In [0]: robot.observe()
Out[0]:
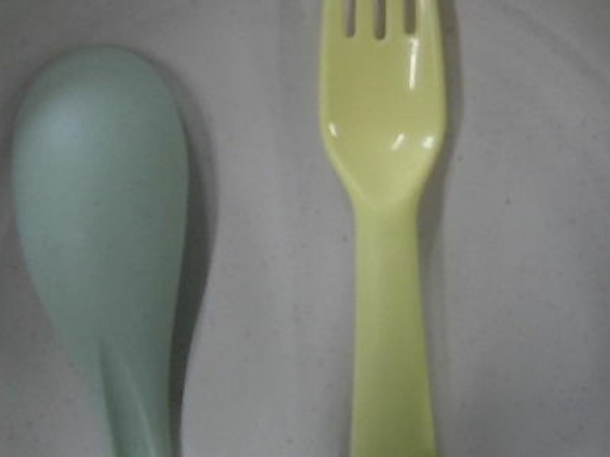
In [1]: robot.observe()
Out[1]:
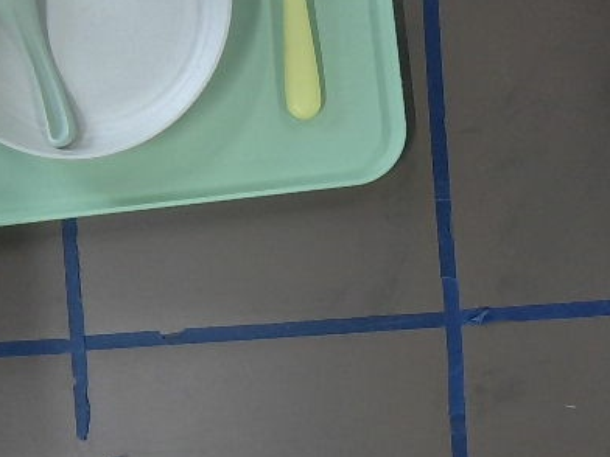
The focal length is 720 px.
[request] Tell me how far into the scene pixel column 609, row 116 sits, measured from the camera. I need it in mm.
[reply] 454
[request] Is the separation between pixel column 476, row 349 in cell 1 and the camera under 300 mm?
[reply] Nope.
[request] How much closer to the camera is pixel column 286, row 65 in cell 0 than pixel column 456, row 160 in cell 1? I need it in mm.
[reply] 305
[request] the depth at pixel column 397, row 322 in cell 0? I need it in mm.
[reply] 150
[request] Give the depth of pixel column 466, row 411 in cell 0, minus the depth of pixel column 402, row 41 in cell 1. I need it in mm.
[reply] -306
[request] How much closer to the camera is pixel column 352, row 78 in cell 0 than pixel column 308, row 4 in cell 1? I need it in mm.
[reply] 317
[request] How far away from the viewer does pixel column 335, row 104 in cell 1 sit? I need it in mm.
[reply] 465
